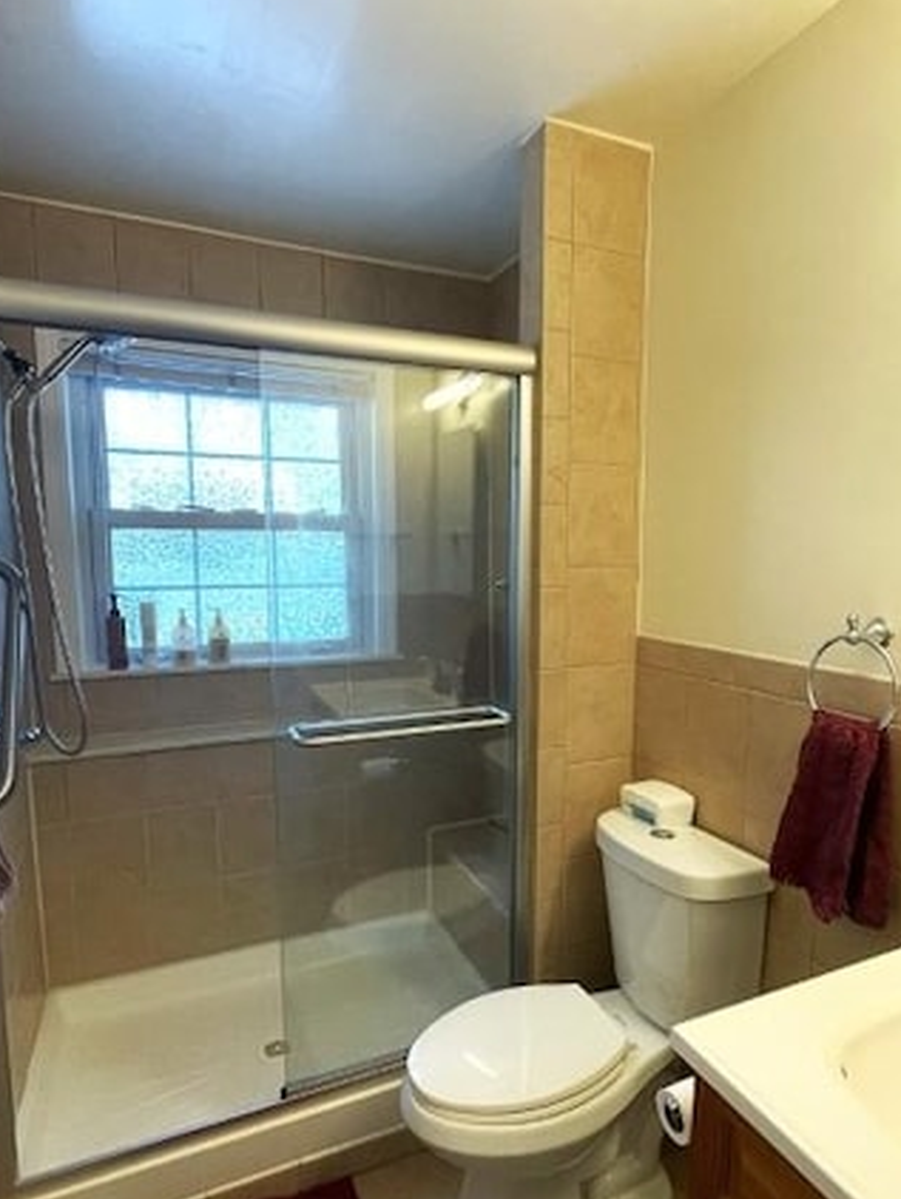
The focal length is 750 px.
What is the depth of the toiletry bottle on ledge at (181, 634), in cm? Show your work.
Opposite edges: (181, 609), (183, 666)
True size ≈ 18.3 cm
Size in pixels = √((183 - 181)² + (666 - 609)²) = 57 px
Depth = focal length · true size / size in pixels = 750 · 18.3 / 57 = 240.8 cm
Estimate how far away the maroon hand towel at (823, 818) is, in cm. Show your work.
Opposite edges: (855, 715), (824, 921)
True size ≈ 36.1 cm
Size in pixels = √((855 - 824)² + (921 - 715)²) = 208 px
Depth = focal length · true size / size in pixels = 750 · 36.1 / 208 = 130.2 cm
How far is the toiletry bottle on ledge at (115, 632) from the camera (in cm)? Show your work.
Opposite edges: (114, 593), (118, 671)
True size ≈ 23.9 cm
Size in pixels = √((118 - 114)² + (671 - 593)²) = 78 px
Depth = focal length · true size / size in pixels = 750 · 23.9 / 78 = 229.8 cm
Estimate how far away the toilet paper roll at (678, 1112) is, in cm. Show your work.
Opposite edges: (685, 1077), (680, 1148)
True size ≈ 9.4 cm
Size in pixels = √((685 - 680)² + (1148 - 1077)²) = 71 px
Depth = focal length · true size / size in pixels = 750 · 9.4 / 71 = 99.3 cm
